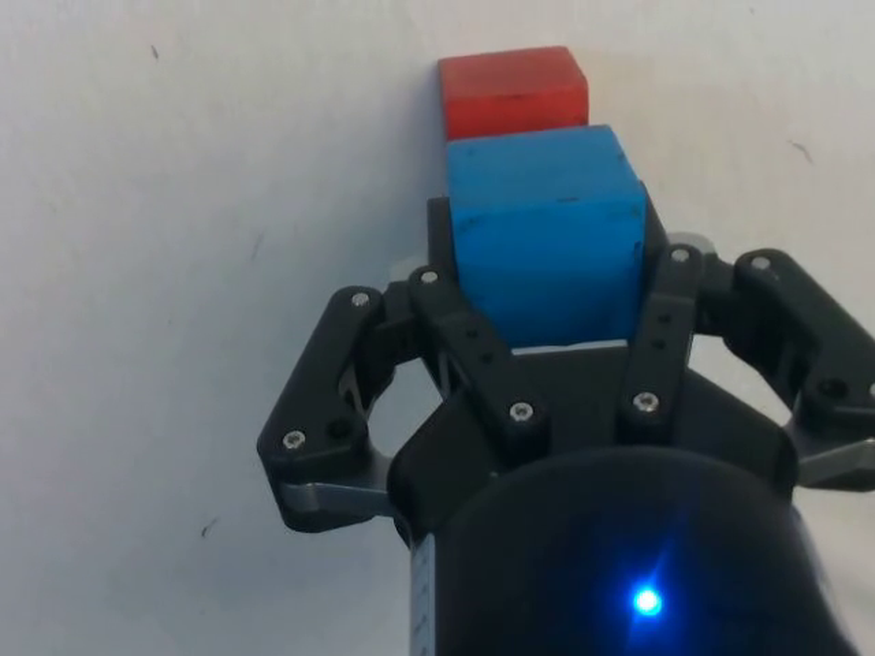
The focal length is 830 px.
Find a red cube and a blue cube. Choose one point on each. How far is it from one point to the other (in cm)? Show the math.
Red cube: pixel (533, 89), depth ≈ 27.3 cm
Blue cube: pixel (551, 299), depth ≈ 20.1 cm
Gap in the image plane ≈ 7.3 cm
Depth gap = 27.3 − 20.1 = 7.2 cm
Total distance = √(gap in the image plane² + depth gap²) = √(7.3² + 7.2²) = 10.3 cm
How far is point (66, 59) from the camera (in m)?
0.312
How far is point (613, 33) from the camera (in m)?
0.313
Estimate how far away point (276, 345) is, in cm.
38.3
